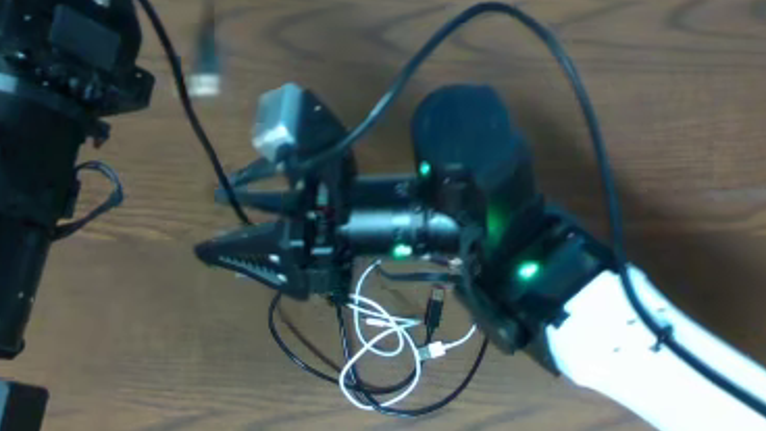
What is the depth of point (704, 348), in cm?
49.9
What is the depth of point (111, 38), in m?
0.38
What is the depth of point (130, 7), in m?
0.39
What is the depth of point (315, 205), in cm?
59.7
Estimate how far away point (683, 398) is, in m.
0.49
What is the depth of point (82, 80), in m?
0.36
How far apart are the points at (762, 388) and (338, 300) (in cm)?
26.9
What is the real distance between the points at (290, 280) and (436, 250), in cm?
9.8
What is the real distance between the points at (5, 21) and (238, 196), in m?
0.33
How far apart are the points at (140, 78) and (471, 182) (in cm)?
21.8
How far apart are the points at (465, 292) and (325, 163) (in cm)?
12.4
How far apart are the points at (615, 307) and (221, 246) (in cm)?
25.7
